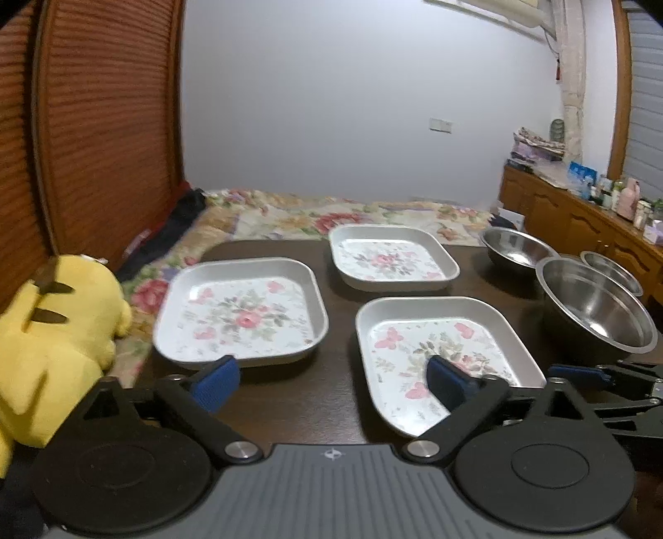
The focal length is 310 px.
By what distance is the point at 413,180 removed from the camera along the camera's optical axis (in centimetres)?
205.2

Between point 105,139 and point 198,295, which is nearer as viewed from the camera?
point 198,295

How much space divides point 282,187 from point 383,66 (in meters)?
1.092

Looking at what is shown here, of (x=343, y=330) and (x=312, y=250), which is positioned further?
(x=312, y=250)

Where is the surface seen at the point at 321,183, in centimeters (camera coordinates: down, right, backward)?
(-72.1, -10.0, -203.5)

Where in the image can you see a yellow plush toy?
[54,344]

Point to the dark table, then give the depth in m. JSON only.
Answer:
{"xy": [290, 394], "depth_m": 0.217}

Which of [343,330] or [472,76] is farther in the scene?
[472,76]

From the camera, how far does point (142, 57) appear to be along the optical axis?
0.642 metres

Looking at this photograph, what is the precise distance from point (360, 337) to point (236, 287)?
0.159 meters

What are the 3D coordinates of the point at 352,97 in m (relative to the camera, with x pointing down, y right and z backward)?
(-1.241, 0.104, -1.726)

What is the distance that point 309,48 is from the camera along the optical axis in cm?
151.9

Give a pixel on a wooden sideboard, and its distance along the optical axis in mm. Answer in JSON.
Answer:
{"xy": [580, 216], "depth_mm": 1227}

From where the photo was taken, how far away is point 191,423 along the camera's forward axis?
0.068 m

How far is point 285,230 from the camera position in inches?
43.22

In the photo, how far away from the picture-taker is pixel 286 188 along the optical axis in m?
2.038

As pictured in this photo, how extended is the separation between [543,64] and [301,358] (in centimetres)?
271.9

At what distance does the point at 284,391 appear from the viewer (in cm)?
21.8

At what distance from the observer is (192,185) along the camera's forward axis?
1955 mm

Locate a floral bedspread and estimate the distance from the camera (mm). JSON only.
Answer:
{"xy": [332, 216], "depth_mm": 1261}

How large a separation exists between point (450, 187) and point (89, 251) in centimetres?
218.8
